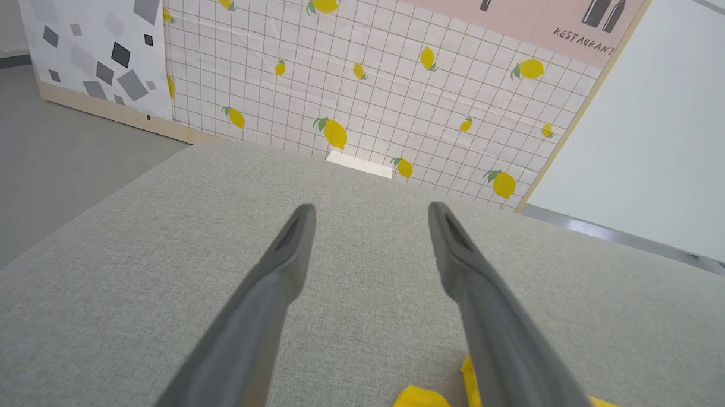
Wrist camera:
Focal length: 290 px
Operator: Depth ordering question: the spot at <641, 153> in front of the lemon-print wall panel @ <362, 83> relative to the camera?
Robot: No.
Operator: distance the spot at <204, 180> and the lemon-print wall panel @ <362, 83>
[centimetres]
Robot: 61.8 centimetres.
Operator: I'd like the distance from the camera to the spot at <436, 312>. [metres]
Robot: 0.269 metres.
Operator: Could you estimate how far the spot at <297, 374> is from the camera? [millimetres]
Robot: 207 millimetres.
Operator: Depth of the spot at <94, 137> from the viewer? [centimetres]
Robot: 95.2 centimetres.
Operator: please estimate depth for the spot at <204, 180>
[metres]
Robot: 0.363 metres.
